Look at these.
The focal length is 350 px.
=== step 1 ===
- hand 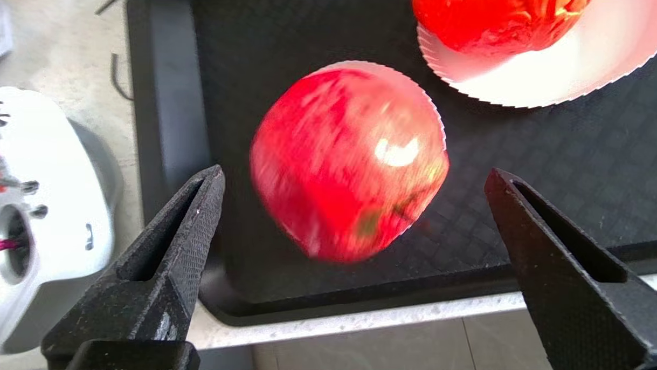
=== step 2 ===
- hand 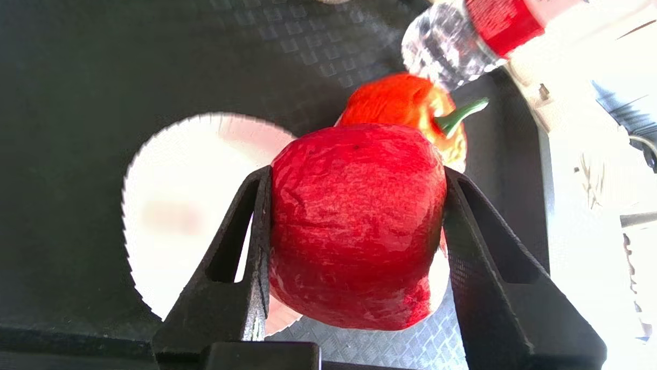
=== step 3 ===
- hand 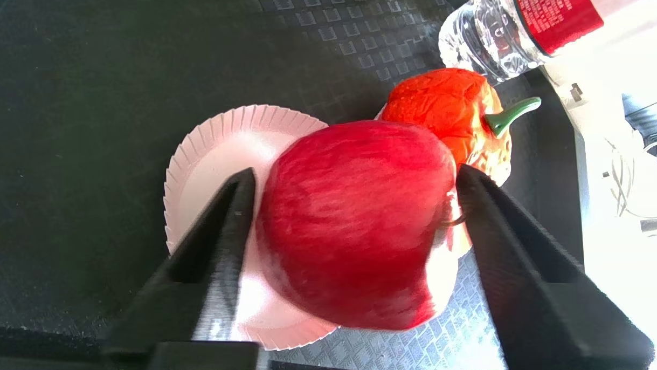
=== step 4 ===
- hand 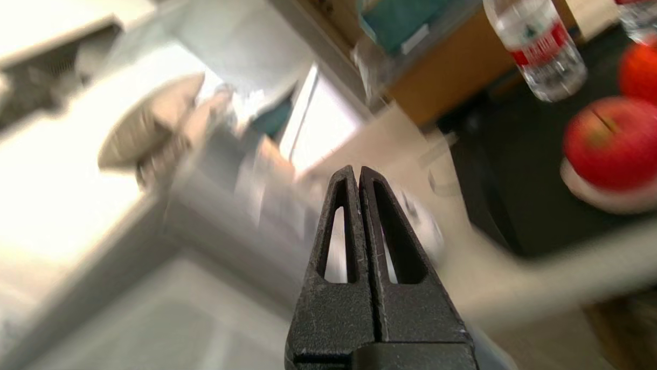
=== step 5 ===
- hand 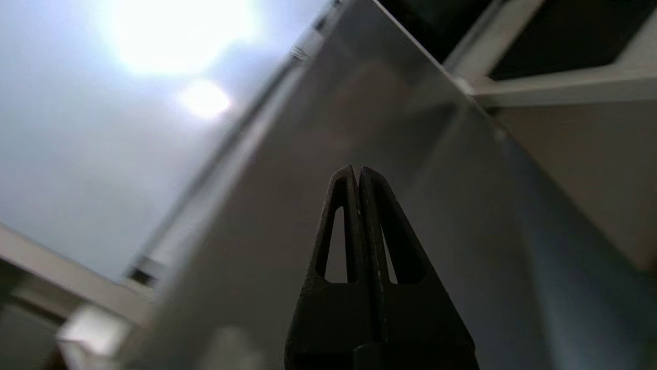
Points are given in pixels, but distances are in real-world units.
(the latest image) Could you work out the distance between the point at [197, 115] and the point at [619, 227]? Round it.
99 centimetres.
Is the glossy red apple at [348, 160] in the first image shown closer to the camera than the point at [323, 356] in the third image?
Yes.
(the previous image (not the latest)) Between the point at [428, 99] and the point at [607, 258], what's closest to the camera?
The point at [607, 258].
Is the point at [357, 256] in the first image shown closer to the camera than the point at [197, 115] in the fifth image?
Yes.
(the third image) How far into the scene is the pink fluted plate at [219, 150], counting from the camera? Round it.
15 centimetres.
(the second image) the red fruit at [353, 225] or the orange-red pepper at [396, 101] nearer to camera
The red fruit.
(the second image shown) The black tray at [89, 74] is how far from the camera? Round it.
16 centimetres.
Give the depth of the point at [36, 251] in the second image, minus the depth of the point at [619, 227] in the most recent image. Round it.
-71 centimetres.
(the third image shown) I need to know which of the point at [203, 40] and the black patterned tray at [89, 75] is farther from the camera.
The point at [203, 40].
